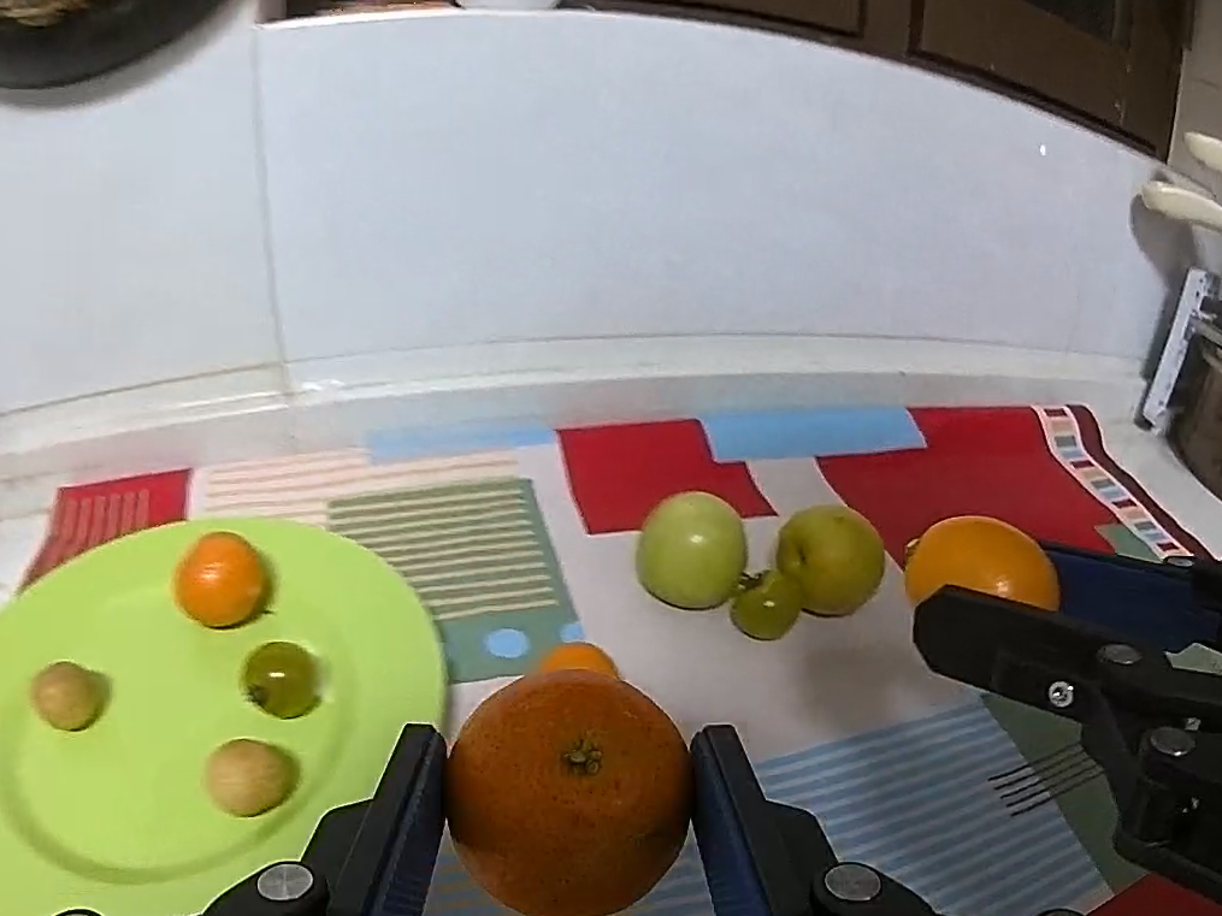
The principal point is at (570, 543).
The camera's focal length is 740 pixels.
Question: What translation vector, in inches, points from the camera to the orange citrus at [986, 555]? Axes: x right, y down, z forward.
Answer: (3.5, 0.0, 5.6)

